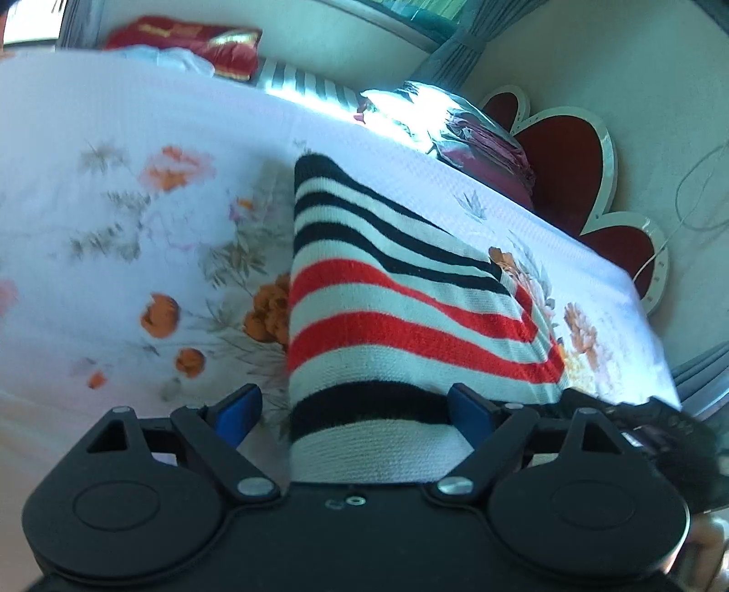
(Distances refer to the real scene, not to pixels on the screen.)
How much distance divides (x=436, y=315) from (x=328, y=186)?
4.63 inches

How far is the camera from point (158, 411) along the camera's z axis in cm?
12.7

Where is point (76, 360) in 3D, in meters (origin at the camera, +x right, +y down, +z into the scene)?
(-0.128, 0.023, 0.114)

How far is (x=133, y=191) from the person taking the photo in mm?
180

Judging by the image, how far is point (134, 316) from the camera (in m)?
0.143

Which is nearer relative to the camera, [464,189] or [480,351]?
[480,351]

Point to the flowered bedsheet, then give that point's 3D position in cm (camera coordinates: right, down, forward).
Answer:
[136,237], at (-13.0, -4.3, 16.6)

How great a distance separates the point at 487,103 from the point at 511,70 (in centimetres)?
26.1

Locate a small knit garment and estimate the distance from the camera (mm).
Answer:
[387, 318], 153 mm

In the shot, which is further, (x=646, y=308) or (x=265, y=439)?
(x=646, y=308)

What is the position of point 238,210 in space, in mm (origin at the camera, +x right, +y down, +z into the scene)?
(-82, -70, 220)

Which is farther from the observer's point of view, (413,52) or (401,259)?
(413,52)

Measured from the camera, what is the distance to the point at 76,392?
0.351 feet

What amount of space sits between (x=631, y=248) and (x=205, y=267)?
120.3 centimetres

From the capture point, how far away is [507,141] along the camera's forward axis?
3.166 ft

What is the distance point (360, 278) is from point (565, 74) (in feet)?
5.948

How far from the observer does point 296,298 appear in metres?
0.162

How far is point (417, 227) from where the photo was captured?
10.21 inches

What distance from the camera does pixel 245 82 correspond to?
38.21 inches
